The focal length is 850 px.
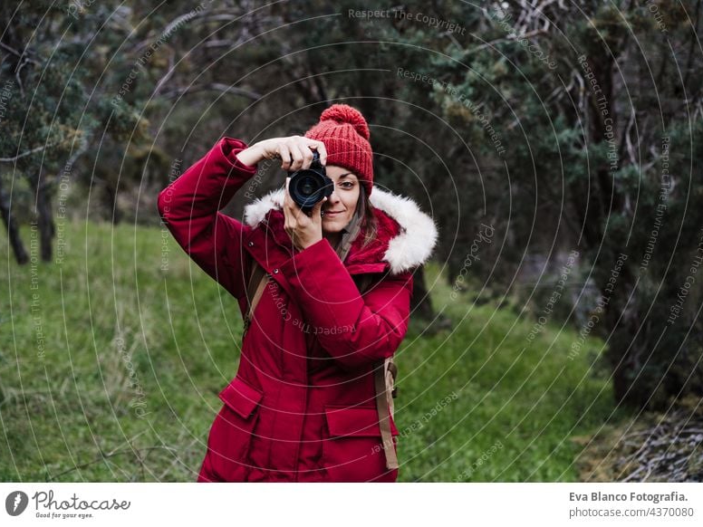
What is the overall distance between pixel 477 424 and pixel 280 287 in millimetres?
4421

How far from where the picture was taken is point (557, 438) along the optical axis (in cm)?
689

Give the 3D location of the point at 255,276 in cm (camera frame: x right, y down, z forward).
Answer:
(-34, 5, 307)

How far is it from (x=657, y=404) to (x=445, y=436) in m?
1.69

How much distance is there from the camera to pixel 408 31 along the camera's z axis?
6.53 meters

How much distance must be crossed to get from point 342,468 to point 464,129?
387 centimetres

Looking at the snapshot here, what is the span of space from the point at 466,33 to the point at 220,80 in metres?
4.15

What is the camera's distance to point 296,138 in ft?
9.37

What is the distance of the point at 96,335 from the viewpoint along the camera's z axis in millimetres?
7862

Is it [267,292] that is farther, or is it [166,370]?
[166,370]

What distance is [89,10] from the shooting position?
7788 millimetres

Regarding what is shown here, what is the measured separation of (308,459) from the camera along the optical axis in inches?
117

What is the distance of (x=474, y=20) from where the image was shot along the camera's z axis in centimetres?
648

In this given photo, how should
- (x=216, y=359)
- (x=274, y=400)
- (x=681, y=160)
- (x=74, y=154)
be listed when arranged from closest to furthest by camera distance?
(x=274, y=400) < (x=681, y=160) < (x=74, y=154) < (x=216, y=359)

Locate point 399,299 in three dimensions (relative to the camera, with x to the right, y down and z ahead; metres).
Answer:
(0.17, 0.13, 3.02)

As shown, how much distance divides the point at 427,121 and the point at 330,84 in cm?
137

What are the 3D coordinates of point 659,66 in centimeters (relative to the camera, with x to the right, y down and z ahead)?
(221, -141, 610)

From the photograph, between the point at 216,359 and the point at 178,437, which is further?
the point at 216,359

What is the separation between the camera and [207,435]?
617 cm

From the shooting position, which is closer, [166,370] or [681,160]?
[681,160]

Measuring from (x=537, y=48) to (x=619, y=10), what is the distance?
0.64 metres

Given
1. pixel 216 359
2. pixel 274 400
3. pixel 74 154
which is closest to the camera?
pixel 274 400

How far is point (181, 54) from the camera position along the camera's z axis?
32.1 feet
